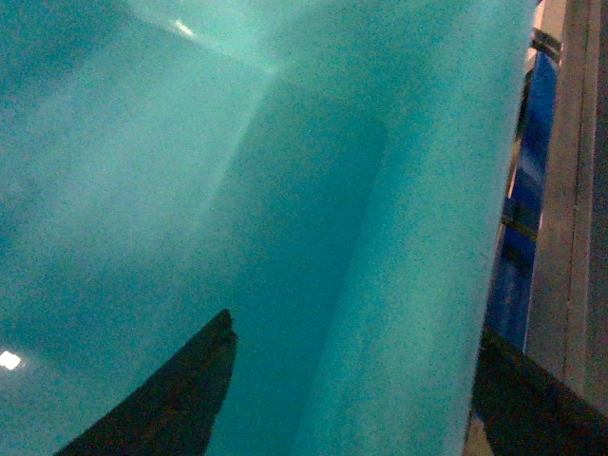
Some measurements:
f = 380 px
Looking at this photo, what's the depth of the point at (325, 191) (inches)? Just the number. 7.2
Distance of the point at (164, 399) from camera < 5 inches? Yes.
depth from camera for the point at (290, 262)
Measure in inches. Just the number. 6.7
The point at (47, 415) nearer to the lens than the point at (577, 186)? Yes.
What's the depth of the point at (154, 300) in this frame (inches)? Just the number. 6.3
